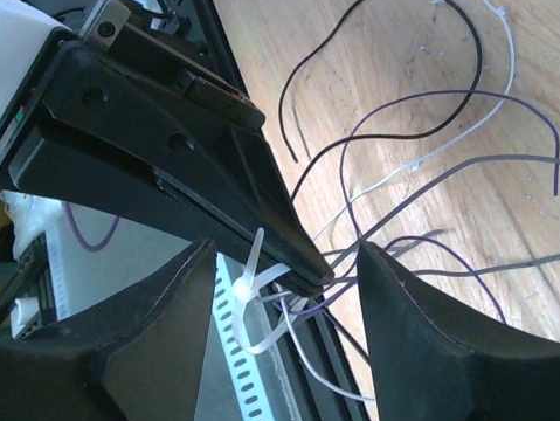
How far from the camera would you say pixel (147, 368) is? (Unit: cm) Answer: about 8.7 centimetres
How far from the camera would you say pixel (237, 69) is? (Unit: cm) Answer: about 44.7 centimetres
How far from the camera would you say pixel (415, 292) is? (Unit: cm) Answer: about 9.6 centimetres
